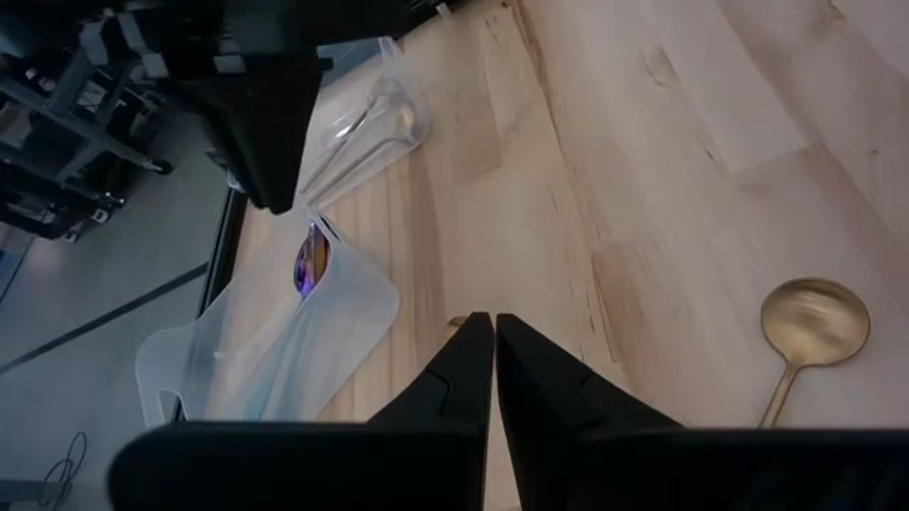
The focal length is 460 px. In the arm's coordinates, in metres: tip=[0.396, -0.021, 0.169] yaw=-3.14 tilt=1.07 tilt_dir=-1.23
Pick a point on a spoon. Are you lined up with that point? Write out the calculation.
Spoon: at (815, 320)
Spot straight below the gripper: (655, 469)
Error right in the picture ~ 0.088 m
Error up in the picture ~ 0.053 m
Picture right, in the arm's axes = (cos(yaw), sin(yaw)) = (cos(-3.14), sin(-3.14)) = (-1.000, -0.002)
Picture up, in the arm's axes = (-sin(yaw), cos(yaw)) = (0.002, -1.000)
Move = error right * picture right + error up * picture up = 0.088 * (-1.000, -0.002) + 0.053 * (0.002, -1.000) = (-0.088, -0.053) m
Goal = tip + move = (0.396, -0.021) + (-0.088, -0.053) = (0.308, -0.074) m
Distance to move = sqrt((-0.088)**2 + (-0.053)**2) = 0.103 m
Lined up (within 0.02 m)? 0.103 >= 0.02, so no
